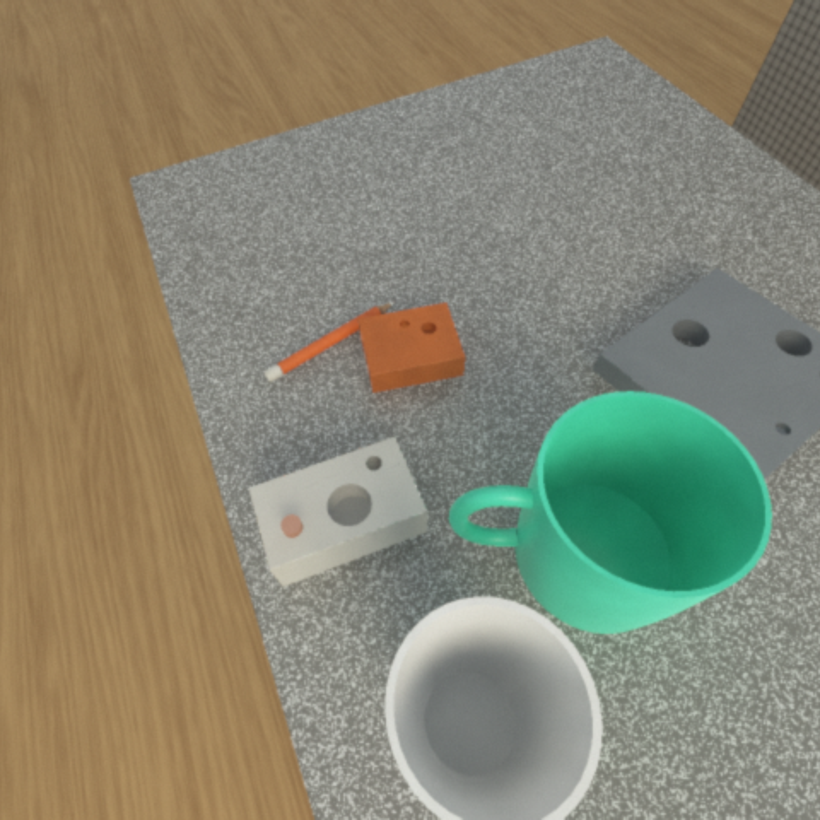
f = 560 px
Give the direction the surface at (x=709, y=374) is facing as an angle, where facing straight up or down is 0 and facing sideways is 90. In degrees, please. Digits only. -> 0
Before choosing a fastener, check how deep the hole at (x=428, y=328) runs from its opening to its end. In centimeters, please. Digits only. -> 0.8
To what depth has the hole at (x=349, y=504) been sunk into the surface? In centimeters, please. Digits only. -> 1.8
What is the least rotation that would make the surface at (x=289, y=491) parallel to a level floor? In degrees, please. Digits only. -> 0
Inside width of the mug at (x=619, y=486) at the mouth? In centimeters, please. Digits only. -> 9.3
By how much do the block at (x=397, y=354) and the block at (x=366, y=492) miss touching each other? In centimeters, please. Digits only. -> 5.7
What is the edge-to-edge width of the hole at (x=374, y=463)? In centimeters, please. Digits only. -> 1.0
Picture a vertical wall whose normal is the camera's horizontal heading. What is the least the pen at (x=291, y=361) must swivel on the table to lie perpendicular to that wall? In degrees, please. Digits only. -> 55
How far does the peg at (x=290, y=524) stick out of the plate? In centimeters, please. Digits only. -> 0.6
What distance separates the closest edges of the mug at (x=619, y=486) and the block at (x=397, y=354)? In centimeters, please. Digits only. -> 10.1
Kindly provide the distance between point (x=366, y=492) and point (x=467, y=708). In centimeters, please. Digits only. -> 12.5
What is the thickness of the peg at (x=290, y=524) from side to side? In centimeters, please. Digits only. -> 1.1
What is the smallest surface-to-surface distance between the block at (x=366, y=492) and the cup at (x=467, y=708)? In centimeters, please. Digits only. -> 7.2
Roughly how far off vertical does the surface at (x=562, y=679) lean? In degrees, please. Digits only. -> 6
